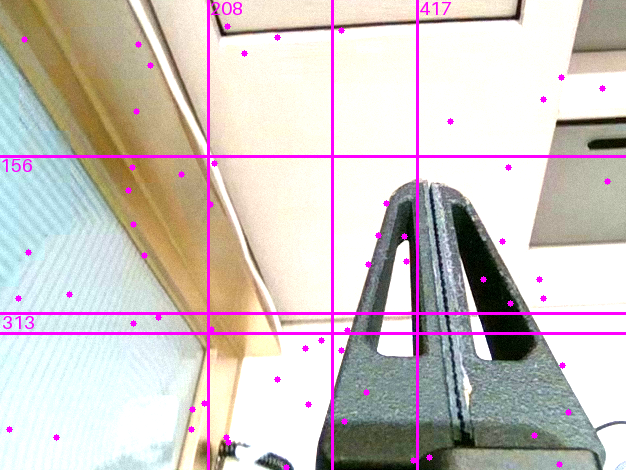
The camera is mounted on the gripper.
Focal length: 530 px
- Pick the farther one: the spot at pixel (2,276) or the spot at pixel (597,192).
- the spot at pixel (597,192)
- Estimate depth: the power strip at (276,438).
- 80.7 cm
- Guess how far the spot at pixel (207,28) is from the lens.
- 51.7 cm
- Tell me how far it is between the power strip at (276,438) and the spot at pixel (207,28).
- 58.4 cm
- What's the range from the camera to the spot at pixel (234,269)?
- 78.9 cm
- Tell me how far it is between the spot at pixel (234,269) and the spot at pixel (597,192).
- 58.0 cm
